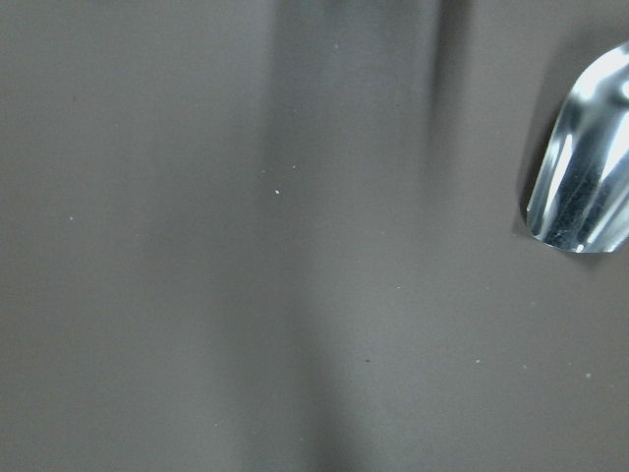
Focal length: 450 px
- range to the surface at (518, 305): 14 in
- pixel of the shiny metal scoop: (580, 177)
